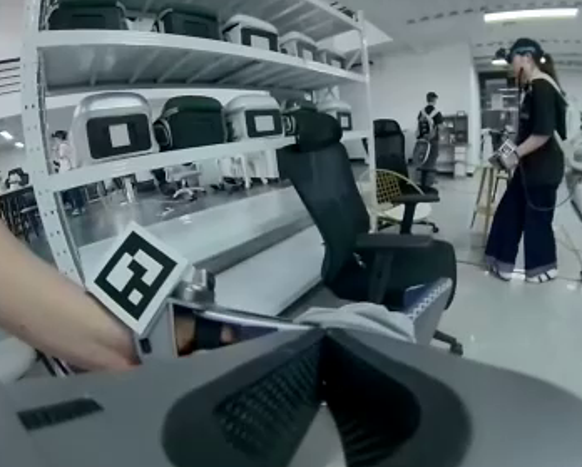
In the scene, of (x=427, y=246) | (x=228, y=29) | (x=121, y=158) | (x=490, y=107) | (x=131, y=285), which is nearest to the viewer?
(x=131, y=285)

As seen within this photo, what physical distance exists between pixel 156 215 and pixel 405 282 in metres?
3.54

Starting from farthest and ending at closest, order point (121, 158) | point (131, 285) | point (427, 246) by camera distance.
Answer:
point (121, 158), point (427, 246), point (131, 285)

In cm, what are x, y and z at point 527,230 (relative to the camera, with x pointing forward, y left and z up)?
(121.8, -151.1, -2.7)

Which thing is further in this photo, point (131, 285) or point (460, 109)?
point (460, 109)

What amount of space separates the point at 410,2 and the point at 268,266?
3.81 meters

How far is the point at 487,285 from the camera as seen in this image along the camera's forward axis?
1.39m

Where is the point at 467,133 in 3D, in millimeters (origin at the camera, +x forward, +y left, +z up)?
(3847, -3348, 1866)

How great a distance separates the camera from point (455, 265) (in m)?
0.97

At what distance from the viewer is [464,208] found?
265.8 cm

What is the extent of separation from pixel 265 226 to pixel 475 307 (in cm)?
131.0

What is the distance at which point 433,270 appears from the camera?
3.091 ft

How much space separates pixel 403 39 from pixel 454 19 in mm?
1047

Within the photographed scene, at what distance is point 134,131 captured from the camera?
0.84 meters

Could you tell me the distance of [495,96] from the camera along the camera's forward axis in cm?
369.1

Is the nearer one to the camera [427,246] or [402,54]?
[427,246]

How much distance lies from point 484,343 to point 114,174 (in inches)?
67.40

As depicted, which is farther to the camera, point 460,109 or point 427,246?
point 460,109

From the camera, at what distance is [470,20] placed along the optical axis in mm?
2505

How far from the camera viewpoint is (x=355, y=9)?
2594mm

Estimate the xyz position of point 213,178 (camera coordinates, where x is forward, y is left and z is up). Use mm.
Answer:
(4866, 1549, 1058)

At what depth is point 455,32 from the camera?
3010 millimetres

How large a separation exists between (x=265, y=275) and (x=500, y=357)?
55.98 inches
